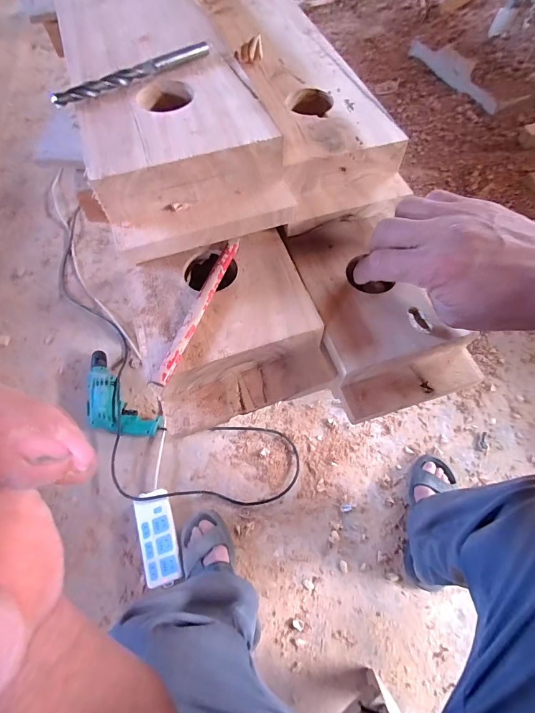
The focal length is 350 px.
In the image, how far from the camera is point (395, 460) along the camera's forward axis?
0.880 metres

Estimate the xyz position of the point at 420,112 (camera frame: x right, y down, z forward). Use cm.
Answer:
(67.8, -108.1, 155.6)

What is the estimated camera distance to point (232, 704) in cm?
32.2

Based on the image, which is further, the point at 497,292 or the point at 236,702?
the point at 236,702

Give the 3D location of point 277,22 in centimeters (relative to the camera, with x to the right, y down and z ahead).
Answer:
(1.2, -38.4, 40.3)

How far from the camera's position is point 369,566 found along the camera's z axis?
0.785 meters

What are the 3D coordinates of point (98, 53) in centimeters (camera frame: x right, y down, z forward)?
(-14.7, -26.4, 30.5)

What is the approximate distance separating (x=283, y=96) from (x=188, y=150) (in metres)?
0.157

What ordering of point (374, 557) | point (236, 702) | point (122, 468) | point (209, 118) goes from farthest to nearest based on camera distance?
point (122, 468), point (374, 557), point (236, 702), point (209, 118)

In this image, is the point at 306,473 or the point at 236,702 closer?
the point at 236,702

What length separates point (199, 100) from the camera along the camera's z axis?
0.266m

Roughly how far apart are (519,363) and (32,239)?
1.642 meters

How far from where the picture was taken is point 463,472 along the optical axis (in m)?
0.859

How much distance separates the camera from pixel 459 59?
1.467 metres

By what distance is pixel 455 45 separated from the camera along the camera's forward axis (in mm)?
1472

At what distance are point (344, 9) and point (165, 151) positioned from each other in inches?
103.17

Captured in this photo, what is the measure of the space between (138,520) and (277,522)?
319 mm

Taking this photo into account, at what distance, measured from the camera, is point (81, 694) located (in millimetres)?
171

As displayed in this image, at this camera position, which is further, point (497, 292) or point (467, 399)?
point (467, 399)

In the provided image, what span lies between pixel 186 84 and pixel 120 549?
2.907ft

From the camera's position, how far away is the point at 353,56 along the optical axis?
187.5cm

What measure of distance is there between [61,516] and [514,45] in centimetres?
220.9

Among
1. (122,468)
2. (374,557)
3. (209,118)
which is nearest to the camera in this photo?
(209,118)
